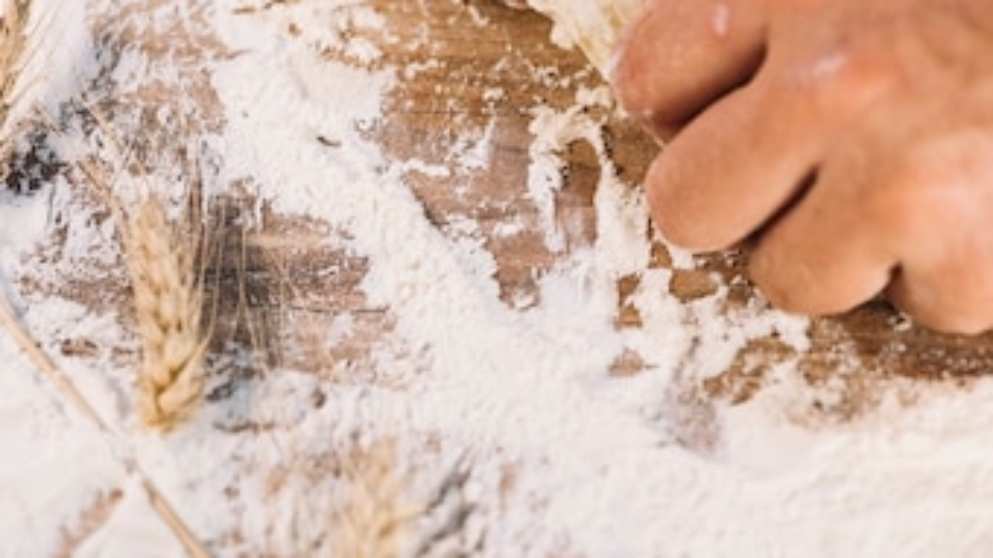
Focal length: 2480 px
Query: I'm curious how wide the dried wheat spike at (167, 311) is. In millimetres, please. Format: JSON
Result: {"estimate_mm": 14}
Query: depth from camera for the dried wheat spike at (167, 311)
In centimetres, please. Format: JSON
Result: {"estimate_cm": 50.8}
